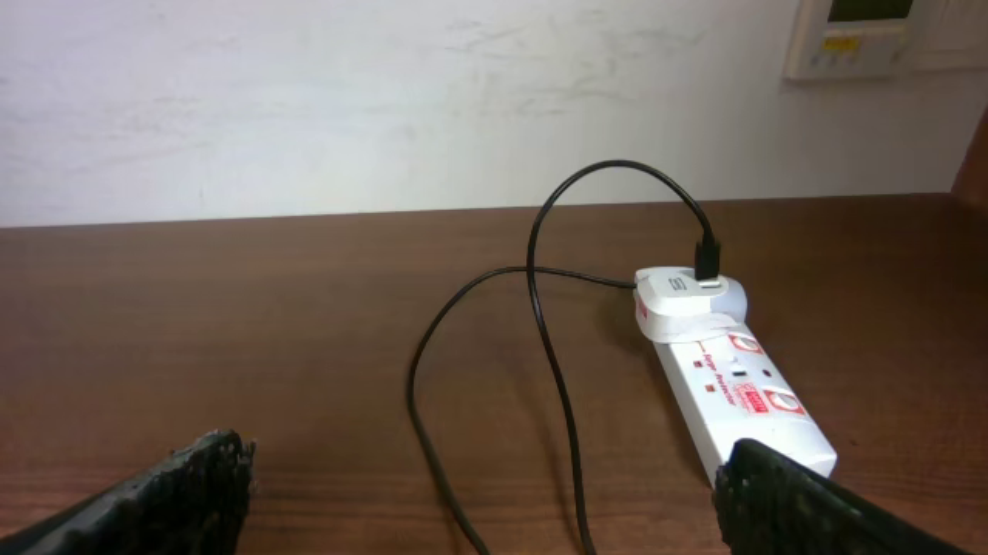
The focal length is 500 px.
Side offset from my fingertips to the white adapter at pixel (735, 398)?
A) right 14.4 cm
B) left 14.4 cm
A)
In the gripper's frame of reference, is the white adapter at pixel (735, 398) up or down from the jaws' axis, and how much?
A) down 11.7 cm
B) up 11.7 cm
A)
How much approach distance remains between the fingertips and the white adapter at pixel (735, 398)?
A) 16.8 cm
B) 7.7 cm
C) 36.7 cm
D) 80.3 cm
A)
